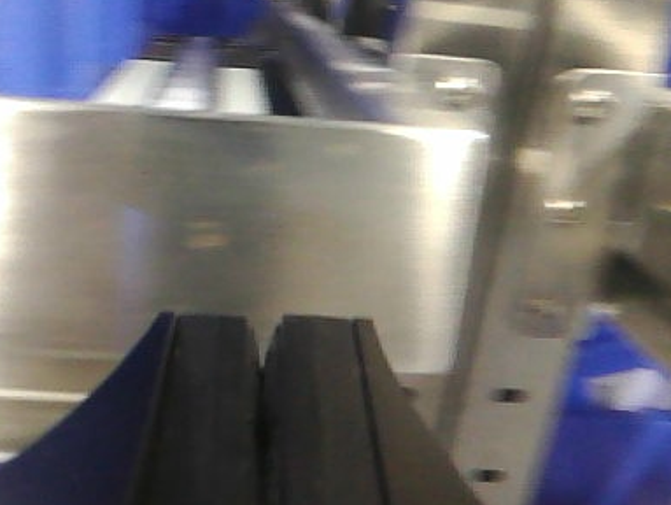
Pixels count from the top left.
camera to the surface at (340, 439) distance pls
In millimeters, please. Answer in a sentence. Seen from the camera, the surface at (340, 439) lies at a depth of 85 mm.
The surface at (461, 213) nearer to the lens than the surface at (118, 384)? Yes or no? no
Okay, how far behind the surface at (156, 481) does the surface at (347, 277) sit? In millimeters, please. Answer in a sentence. The depth offset of the surface at (347, 277) relative to the surface at (156, 481) is 157 mm.
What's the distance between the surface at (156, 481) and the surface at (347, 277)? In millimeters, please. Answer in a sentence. The straight-line distance between the surface at (156, 481) and the surface at (347, 277) is 158 mm.
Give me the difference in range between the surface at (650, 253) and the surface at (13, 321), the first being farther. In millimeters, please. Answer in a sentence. Seen from the camera, the surface at (650, 253) lies further off than the surface at (13, 321) by about 154 mm.
